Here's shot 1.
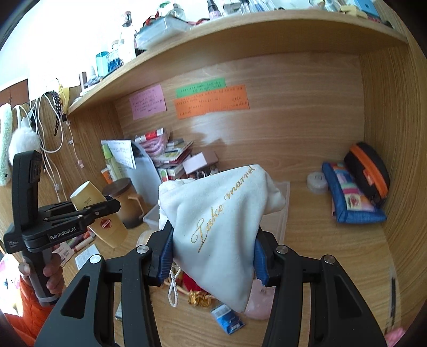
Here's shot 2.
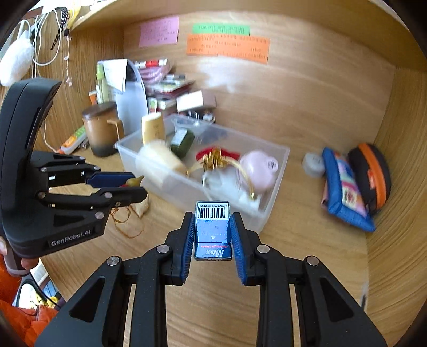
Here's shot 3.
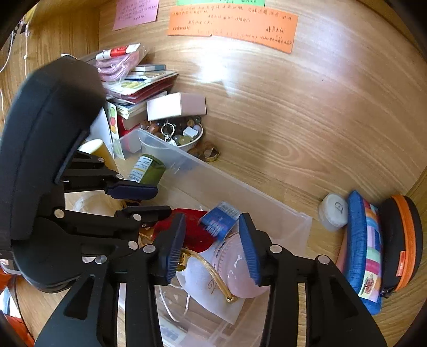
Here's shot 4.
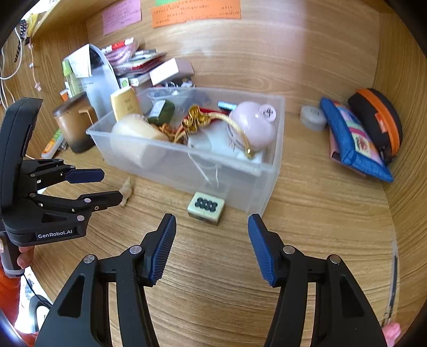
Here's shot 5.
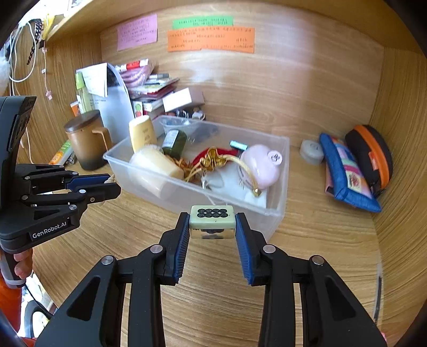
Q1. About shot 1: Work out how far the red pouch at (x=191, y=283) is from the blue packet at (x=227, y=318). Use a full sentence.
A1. Going straight from the red pouch at (x=191, y=283) to the blue packet at (x=227, y=318) covers 7.9 centimetres.

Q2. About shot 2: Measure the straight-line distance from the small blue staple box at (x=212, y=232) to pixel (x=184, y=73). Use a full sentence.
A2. The direct distance between the small blue staple box at (x=212, y=232) and pixel (x=184, y=73) works out to 41.6 centimetres.

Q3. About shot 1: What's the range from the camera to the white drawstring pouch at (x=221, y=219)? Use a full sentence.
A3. The white drawstring pouch at (x=221, y=219) lies at roughly 9.1 centimetres from the camera.

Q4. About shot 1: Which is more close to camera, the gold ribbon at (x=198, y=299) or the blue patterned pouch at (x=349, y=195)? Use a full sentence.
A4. Of the gold ribbon at (x=198, y=299) and the blue patterned pouch at (x=349, y=195), the shallower in depth is the gold ribbon.

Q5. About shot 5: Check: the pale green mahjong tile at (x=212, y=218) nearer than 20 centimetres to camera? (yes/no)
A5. Yes

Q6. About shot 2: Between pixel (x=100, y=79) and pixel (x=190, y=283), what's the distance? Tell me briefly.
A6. The straight-line distance between pixel (x=100, y=79) and pixel (x=190, y=283) is 48.2 centimetres.

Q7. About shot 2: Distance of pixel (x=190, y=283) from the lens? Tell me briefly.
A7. The depth of pixel (x=190, y=283) is 16.2 centimetres.

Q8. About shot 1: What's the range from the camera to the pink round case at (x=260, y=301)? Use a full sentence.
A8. The z-distance from the camera to the pink round case at (x=260, y=301) is 15.0 centimetres.

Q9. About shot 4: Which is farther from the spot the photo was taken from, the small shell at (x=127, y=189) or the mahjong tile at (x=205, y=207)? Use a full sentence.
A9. Out of the small shell at (x=127, y=189) and the mahjong tile at (x=205, y=207), the one further from the camera is the small shell.

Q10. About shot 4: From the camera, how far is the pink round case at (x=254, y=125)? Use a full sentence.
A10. The pink round case at (x=254, y=125) has a depth from the camera of 16.9 centimetres.

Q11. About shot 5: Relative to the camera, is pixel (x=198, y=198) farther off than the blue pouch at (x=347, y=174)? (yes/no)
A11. No

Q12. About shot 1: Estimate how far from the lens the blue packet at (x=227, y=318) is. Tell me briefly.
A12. The depth of the blue packet at (x=227, y=318) is 16.1 centimetres.

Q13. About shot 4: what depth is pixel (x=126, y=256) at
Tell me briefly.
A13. The scene depth at pixel (x=126, y=256) is 6.4 centimetres.

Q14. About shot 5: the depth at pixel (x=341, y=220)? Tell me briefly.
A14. The distance from the camera to pixel (x=341, y=220) is 20.9 centimetres.

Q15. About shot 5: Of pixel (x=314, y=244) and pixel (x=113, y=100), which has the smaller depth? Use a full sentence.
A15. Comparing pixel (x=314, y=244) with pixel (x=113, y=100), the nearer to the camera is pixel (x=314, y=244).

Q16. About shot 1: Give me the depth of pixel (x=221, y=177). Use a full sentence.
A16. From where the picture was taken, pixel (x=221, y=177) is about 10.7 centimetres away.

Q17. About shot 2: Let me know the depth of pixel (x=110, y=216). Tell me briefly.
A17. Pixel (x=110, y=216) appears at a camera distance of 21.9 centimetres.

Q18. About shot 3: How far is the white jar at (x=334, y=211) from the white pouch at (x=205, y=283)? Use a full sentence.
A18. The distance separating the white jar at (x=334, y=211) and the white pouch at (x=205, y=283) is roughly 22.8 centimetres.

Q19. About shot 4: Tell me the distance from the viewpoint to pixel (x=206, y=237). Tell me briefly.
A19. The distance from the camera to pixel (x=206, y=237) is 15.8 centimetres.

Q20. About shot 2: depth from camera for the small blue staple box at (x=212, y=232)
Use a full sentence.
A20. Along the camera's viewing axis, the small blue staple box at (x=212, y=232) is 11.5 centimetres out.

